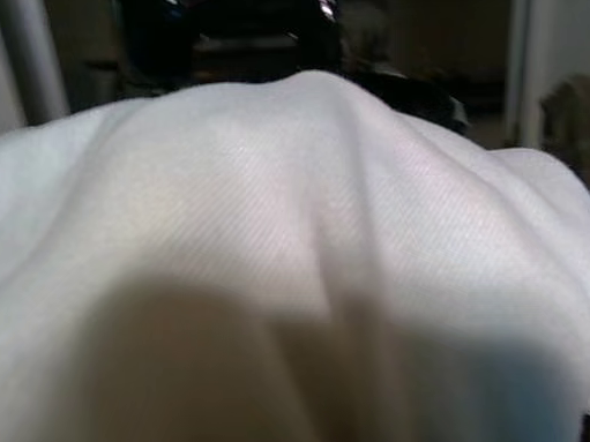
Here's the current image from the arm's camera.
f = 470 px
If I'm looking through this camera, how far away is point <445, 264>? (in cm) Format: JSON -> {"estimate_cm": 6.7}
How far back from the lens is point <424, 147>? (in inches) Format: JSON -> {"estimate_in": 3.0}
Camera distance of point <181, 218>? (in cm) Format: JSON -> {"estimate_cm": 6.1}
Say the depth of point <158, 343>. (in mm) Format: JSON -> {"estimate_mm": 61}
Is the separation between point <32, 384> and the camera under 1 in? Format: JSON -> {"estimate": false}
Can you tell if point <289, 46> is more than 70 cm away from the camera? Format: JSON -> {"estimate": true}
